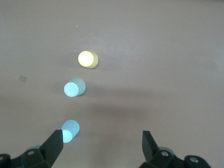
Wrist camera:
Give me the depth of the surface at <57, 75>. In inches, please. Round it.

About 23 in.

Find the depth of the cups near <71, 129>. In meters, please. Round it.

It's roughly 0.56 m from the lens.

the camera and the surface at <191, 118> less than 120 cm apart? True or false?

true

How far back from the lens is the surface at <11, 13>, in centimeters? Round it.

Its depth is about 55 cm.

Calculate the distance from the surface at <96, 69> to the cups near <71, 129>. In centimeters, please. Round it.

roughly 27 cm

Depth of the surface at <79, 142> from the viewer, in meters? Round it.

Approximately 0.63 m.

